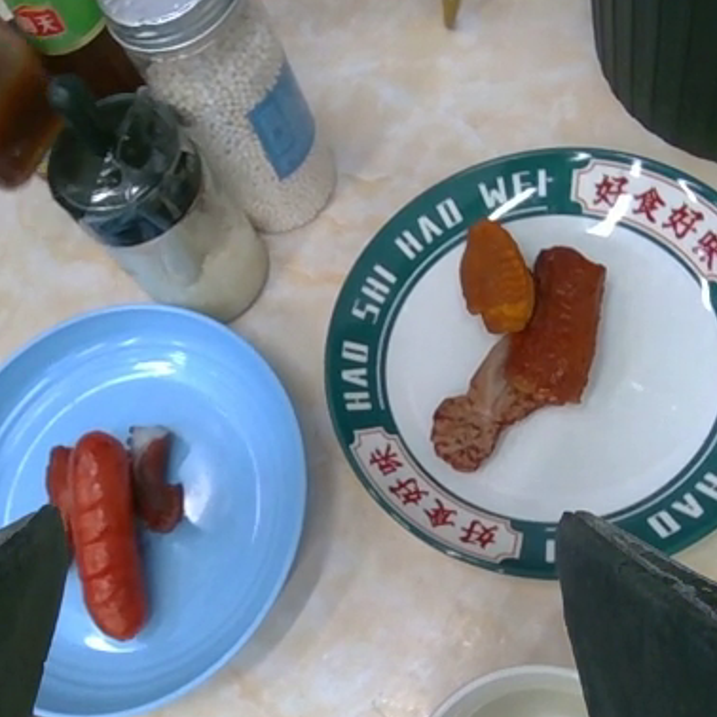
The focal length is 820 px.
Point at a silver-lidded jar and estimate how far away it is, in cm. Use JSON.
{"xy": [181, 4], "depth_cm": 30.3}
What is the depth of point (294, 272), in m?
0.428
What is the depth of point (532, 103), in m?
0.423
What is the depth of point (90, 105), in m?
0.335
